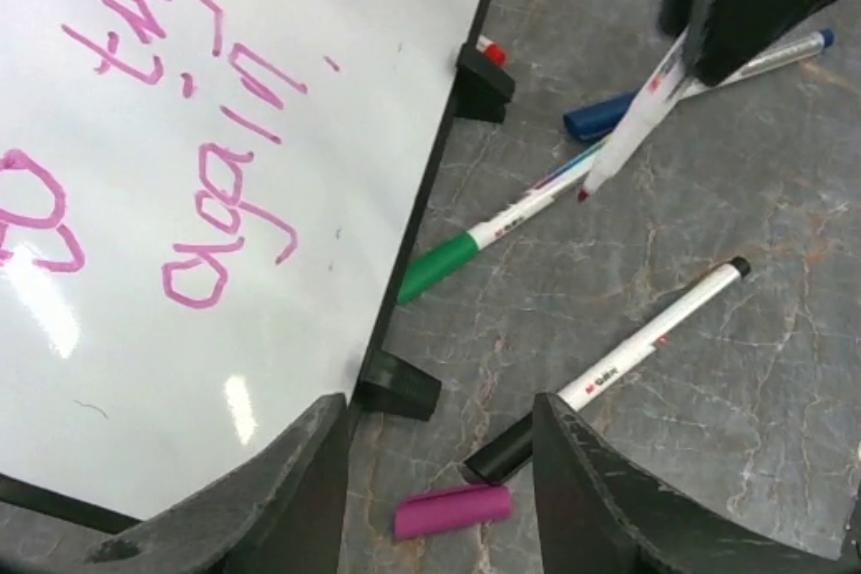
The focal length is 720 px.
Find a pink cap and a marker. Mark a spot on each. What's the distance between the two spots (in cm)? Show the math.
Pink cap: pixel (437, 511), depth ≈ 25.3 cm
Marker: pixel (505, 453), depth ≈ 26.0 cm
Offset in the image plane ≈ 3.1 cm
Depth offset = 26.0 - 25.3 = 0.7 cm
Distance = √(offset in the image plane² + depth offset²) = √(3.1² + 0.7²) = 3.2 cm
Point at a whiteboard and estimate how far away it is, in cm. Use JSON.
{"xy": [90, 120], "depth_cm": 20.7}
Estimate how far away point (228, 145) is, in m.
0.237
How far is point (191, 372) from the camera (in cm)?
21.8
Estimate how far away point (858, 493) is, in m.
0.276
